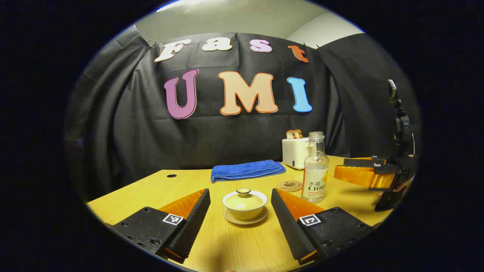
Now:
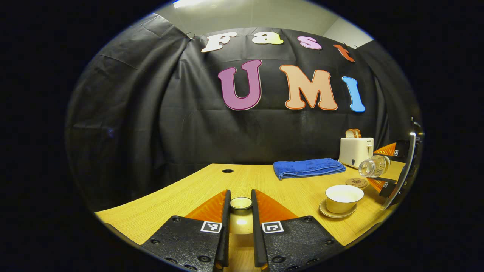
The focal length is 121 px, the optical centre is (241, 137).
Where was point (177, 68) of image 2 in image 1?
[131, 79]
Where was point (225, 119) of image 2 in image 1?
[169, 128]
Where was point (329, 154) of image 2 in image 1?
[274, 156]
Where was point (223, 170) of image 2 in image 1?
[167, 176]
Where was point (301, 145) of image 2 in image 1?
[240, 149]
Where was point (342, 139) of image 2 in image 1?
[283, 140]
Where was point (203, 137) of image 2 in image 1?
[151, 146]
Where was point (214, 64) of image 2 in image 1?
[163, 74]
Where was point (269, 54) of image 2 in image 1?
[213, 61]
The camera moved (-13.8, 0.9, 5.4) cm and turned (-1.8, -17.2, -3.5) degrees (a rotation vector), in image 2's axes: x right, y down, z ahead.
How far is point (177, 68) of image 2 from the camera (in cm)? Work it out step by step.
Same point in image 1: (131, 79)
Lens distortion: too large to triangulate
Depth ~ 60.0 cm
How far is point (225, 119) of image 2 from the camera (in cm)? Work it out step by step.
Same point in image 1: (169, 128)
Lens distortion: too large to triangulate
Depth ~ 68.6 cm
